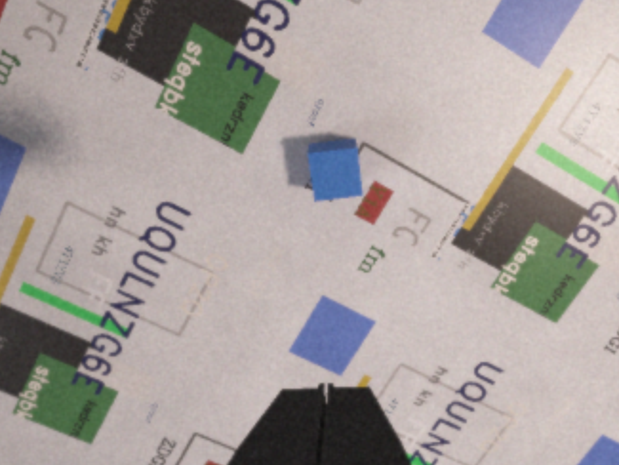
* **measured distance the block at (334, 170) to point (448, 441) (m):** 0.17
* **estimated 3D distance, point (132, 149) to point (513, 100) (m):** 0.17
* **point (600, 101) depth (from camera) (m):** 0.28
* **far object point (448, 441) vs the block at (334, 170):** point (448, 441)
